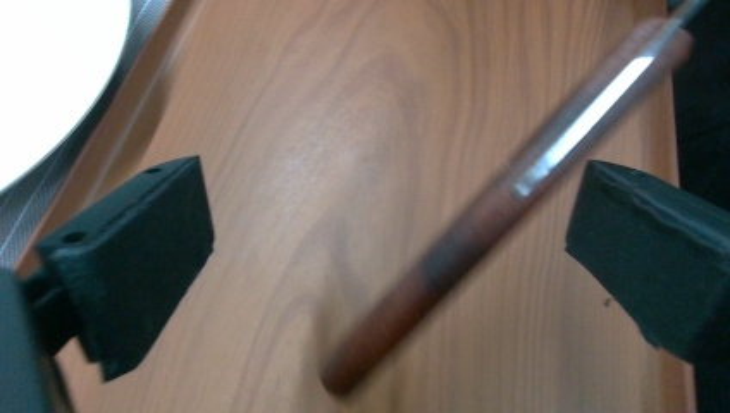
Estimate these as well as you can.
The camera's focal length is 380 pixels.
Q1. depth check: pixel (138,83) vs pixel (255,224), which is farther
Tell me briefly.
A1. Pixel (138,83) is further away.

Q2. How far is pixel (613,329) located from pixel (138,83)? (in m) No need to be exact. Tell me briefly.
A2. Just about 0.25 m.

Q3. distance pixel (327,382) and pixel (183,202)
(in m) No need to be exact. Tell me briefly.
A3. 0.10 m or so.

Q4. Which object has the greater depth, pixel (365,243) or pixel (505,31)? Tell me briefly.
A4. Farther: pixel (505,31)

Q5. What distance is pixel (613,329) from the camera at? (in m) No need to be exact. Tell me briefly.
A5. Roughly 0.15 m.

